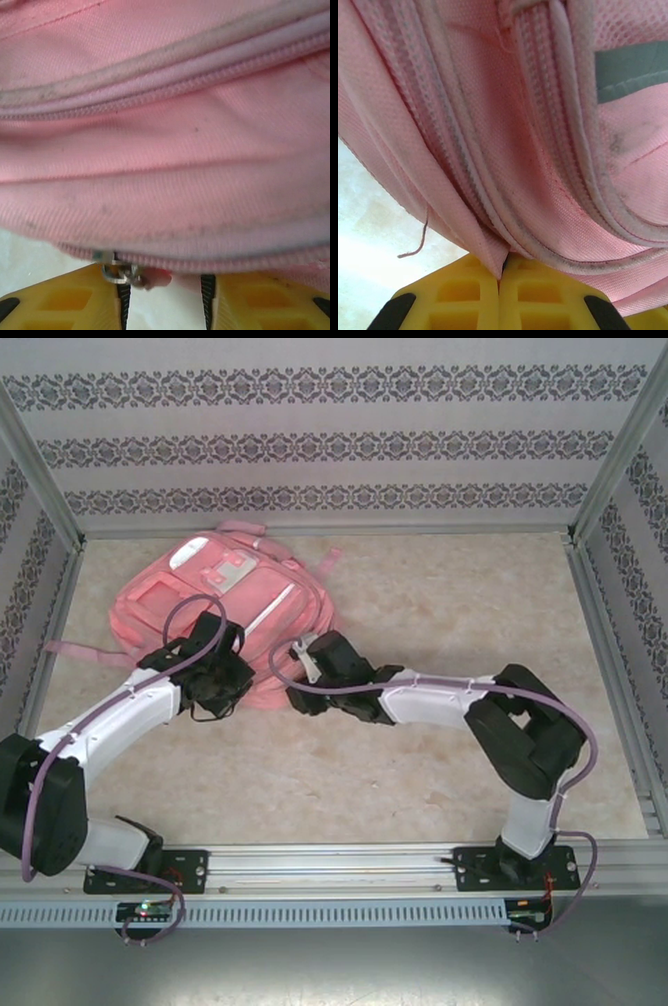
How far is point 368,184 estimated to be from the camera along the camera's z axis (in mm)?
148

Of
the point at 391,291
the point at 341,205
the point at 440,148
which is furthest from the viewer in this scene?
the point at 391,291

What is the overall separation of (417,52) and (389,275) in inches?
6.16

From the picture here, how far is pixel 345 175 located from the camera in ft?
0.46

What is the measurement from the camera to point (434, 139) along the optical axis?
0.06 metres

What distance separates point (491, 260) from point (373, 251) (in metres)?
0.12

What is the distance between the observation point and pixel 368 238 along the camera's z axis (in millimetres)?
155

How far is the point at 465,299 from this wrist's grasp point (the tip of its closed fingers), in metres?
0.02

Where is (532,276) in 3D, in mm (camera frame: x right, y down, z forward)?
(8, 30, 73)

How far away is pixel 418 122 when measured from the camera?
5.9cm

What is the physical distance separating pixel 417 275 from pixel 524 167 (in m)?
0.14

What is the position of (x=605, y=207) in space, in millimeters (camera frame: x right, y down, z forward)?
(26, 11, 70)

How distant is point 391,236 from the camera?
0.529ft

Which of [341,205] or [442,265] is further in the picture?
[442,265]

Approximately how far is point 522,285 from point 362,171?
0.374 feet

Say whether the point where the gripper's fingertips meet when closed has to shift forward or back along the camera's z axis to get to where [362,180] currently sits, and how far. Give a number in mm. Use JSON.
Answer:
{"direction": "forward", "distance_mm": 52}

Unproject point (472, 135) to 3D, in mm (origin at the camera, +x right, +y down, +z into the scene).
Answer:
(-7, -7, 62)

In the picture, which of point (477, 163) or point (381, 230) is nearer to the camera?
point (477, 163)

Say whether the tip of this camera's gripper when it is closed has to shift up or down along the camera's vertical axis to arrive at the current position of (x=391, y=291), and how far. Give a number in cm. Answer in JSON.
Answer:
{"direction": "down", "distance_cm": 4.7}

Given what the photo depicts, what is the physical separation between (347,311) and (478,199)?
151mm

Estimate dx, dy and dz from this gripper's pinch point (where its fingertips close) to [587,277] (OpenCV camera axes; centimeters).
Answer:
(3.1, 0.5, 0.1)

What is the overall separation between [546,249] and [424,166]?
4.3cm

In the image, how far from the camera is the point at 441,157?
0.06 meters

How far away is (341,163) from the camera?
13.9 cm

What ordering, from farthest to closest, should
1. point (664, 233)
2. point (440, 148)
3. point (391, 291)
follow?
point (391, 291) → point (664, 233) → point (440, 148)

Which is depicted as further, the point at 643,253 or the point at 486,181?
the point at 643,253

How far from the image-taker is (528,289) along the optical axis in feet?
0.23
